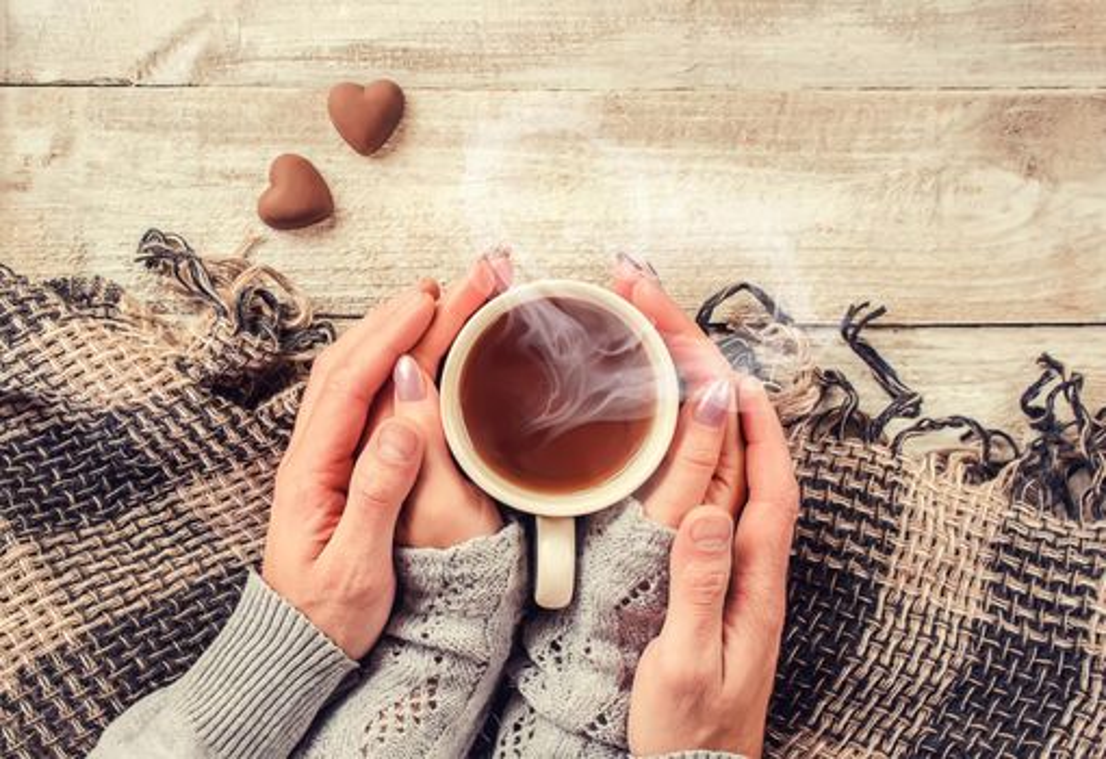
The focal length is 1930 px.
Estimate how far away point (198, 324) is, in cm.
75.0
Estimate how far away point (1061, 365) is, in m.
0.755
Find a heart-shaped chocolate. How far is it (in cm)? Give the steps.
Pixel: (365, 113)
Opposite edges: (332, 122), (402, 103)
Apparent size = √((402 - 332)² + (122 - 103)²) = 73 px
True size ≈ 2.8 cm
Distance = focal length × true size / apparent size = 1930 × 2.8 / 73 = 74.0 cm
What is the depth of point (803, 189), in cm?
76.0
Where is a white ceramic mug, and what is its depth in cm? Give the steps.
Pixel: (562, 502)
Opposite edges: (554, 606), (567, 280)
Apparent size = √((567 - 554)² + (606 - 280)²) = 326 px
True size ≈ 11.6 cm
Distance = focal length × true size / apparent size = 1930 × 11.6 / 326 = 68.7 cm
